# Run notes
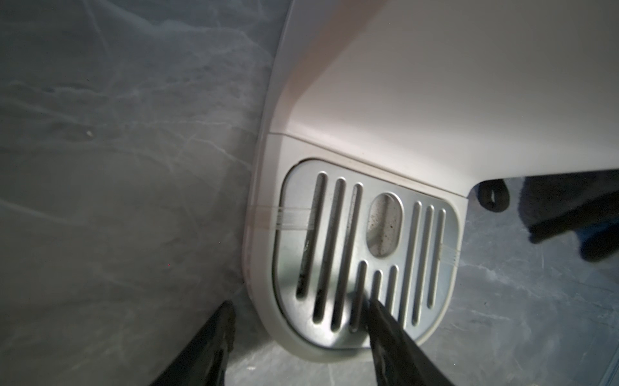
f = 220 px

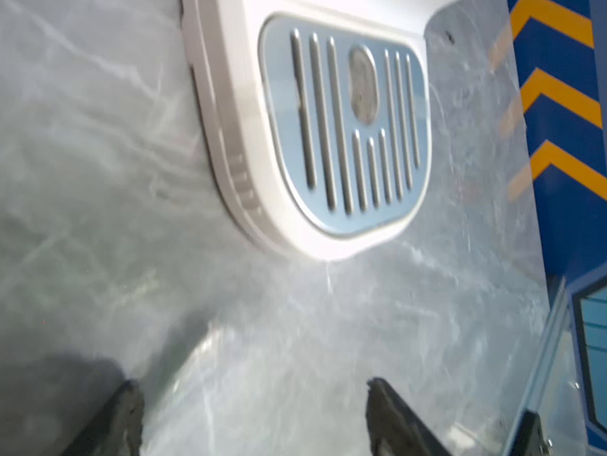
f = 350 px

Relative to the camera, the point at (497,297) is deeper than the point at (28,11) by 25.0 centimetres.
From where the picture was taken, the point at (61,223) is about 8.2 centimetres away.
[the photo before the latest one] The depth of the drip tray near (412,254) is 10.4 centimetres.
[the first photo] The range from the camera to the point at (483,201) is 17.0 centimetres.
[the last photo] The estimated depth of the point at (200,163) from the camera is 11.1 centimetres.
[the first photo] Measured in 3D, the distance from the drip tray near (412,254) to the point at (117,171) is 13.1 centimetres.
